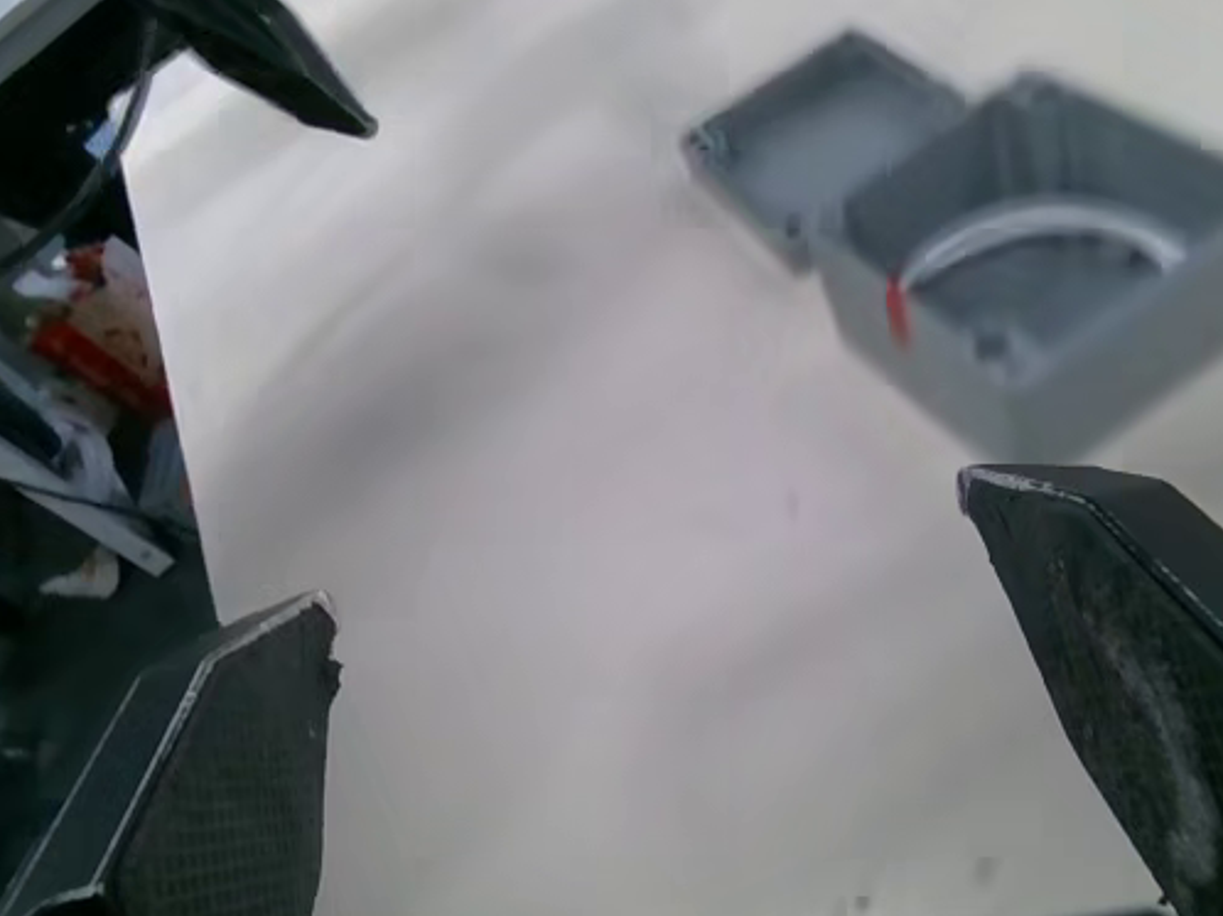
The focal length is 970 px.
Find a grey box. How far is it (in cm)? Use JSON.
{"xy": [1089, 345], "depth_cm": 20.0}
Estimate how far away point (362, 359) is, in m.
0.343
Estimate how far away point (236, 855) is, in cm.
7.5
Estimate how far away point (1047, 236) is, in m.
0.252
